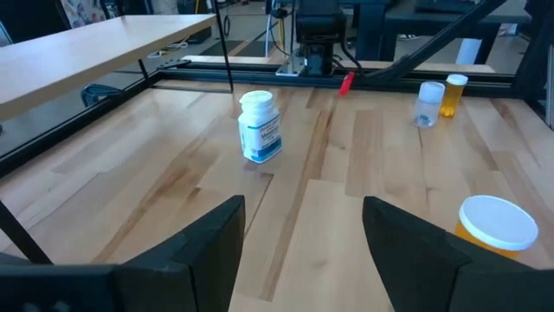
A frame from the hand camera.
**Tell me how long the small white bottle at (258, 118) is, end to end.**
9cm

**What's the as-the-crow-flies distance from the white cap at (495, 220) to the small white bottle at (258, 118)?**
24cm

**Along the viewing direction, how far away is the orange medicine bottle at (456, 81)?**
41cm

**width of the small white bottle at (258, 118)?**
5cm

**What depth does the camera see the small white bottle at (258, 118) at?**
34cm

